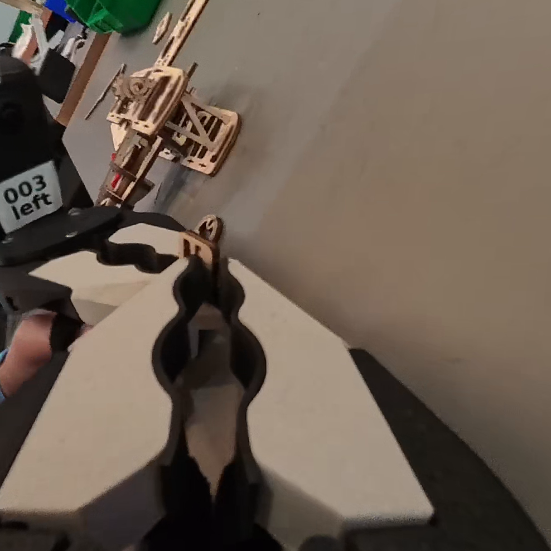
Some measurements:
**Question:** Could you work out the distance between the surface at <52, 57> and the surface at <423, 462> (cm)? A rough figure will do. Reply in plain English.
**Answer:** Straight-line distance, the surface at <52, 57> to the surface at <423, 462>: 107 cm.

**Question:** Could you work out the distance between the surface at <357, 318> and the surface at <21, 87> (cm)? A rough figure will do. Reply in plain English.
**Answer:** Straight-line distance, the surface at <357, 318> to the surface at <21, 87>: 19 cm.

**Question:** Could you work out the distance between the surface at <516, 419> and the surface at <117, 228> (cm)? A rough figure will do. Reply in plain English.
**Answer:** Straight-line distance, the surface at <516, 419> to the surface at <117, 228>: 19 cm.

**Question:** Check which of the surface at <459, 395> and the surface at <423, 462> is farther from the camera. Answer in a sentence.
**Answer:** Of the surface at <459, 395> and the surface at <423, 462>, the camera is farther from the surface at <459, 395>.

**Question:** Let me know the depth of the surface at <117, 228>. Use cm. A rough figure will do. Answer in a sentence.
**Answer:** The range from the camera to the surface at <117, 228> is 23 cm.

**Question:** Find which of the surface at <516, 419> and the surface at <357, 318> lies farther from the camera. Answer in a sentence.
**Answer:** Measured from the camera, the farther of the surface at <516, 419> and the surface at <357, 318> is the surface at <357, 318>.

